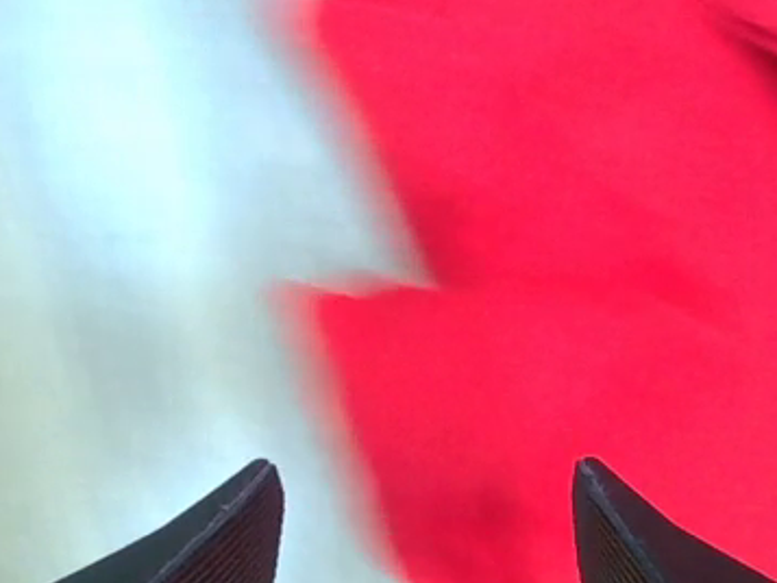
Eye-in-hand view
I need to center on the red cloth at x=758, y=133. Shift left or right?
Right!
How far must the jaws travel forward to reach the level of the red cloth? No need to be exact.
About 0.13m.
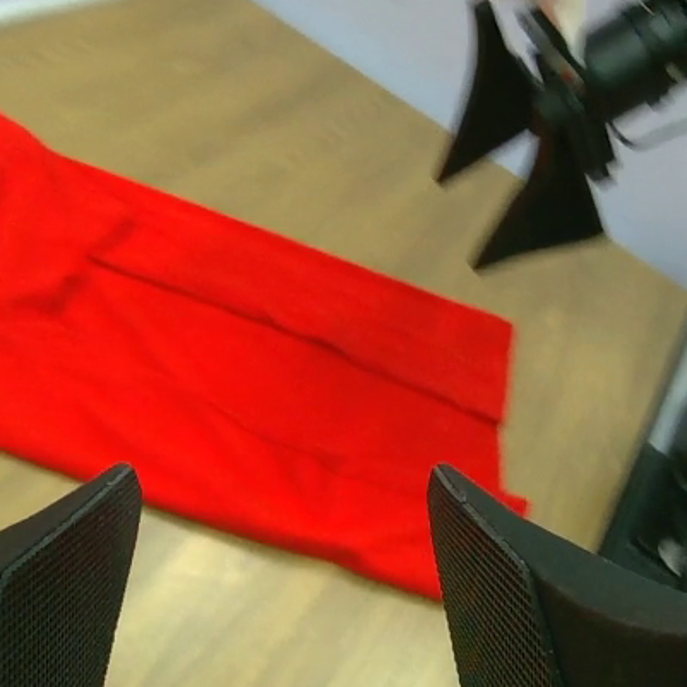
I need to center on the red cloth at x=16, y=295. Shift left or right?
Left!
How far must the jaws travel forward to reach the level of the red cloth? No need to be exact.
About 0.26m.
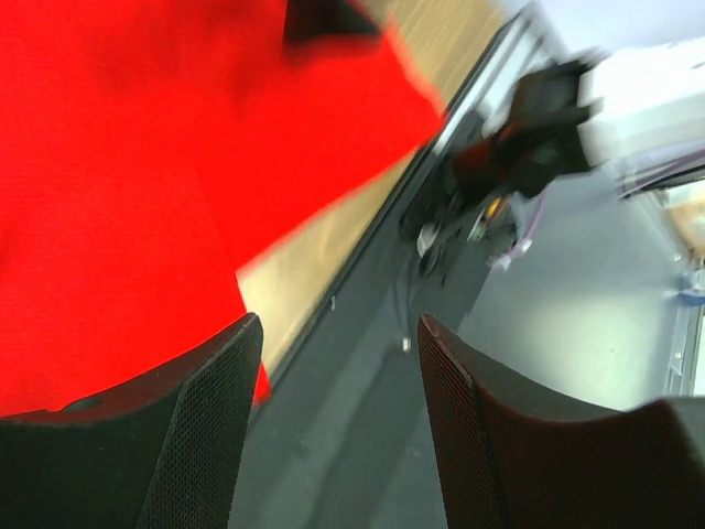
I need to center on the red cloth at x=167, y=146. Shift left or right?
Left!
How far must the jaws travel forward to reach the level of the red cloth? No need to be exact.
About 0.16m.
